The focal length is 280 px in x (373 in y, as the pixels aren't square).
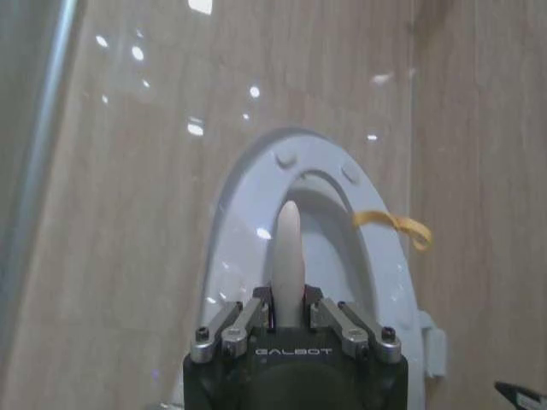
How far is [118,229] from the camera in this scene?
676 millimetres

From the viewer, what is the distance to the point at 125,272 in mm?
661

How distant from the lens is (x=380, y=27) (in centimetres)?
103.4

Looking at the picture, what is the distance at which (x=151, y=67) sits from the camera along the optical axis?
2.545 ft

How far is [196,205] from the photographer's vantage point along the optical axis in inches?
29.05

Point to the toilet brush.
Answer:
[288, 260]

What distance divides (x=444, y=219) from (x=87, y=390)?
37.94 inches

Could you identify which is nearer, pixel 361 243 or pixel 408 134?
pixel 361 243

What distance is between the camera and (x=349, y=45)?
97.7cm

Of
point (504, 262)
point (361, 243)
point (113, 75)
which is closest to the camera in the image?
point (361, 243)

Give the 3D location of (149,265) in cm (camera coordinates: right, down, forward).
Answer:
(-30.4, 10.4, 67.8)

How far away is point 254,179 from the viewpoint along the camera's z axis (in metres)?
0.48

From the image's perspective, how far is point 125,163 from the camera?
0.71 metres

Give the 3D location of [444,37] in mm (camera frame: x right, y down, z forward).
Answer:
(556, -416, 876)

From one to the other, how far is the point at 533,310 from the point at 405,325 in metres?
0.34

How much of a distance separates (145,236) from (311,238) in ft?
1.37

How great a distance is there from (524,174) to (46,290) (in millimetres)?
1083

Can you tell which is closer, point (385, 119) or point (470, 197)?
point (470, 197)
